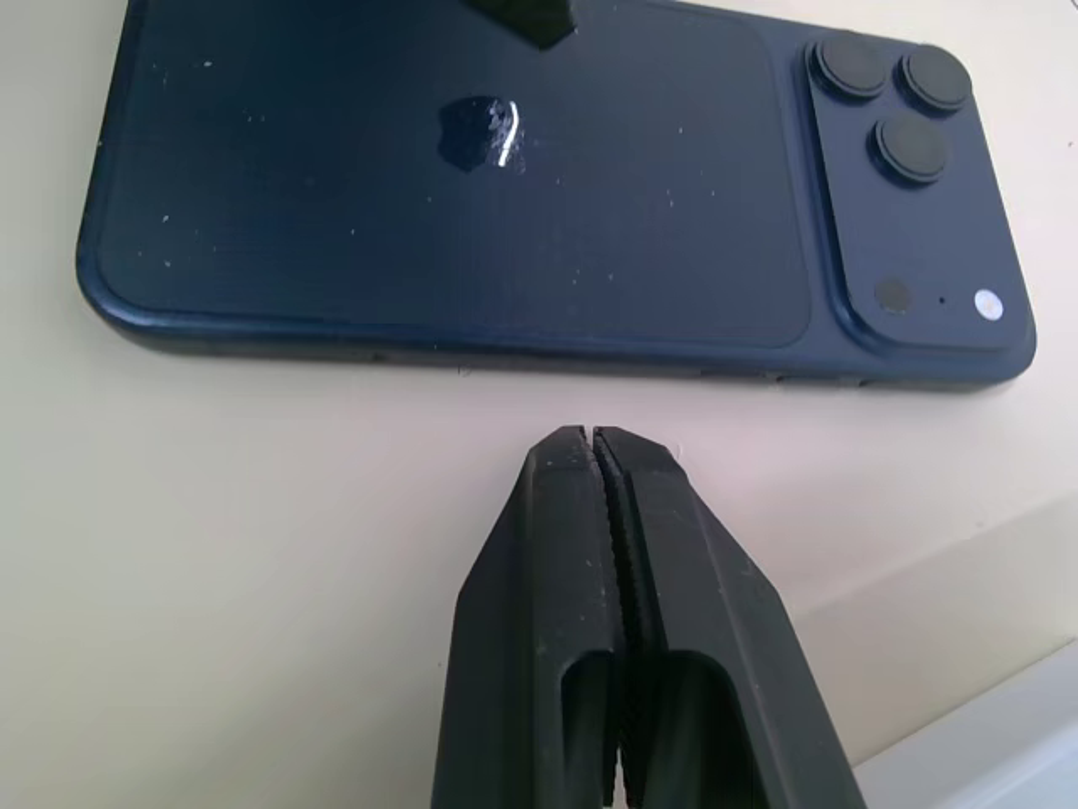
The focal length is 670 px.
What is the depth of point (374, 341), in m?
0.098
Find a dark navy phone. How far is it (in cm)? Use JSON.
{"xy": [676, 186], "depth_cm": 11.8}
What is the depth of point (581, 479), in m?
0.074
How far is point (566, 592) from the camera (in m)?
0.060
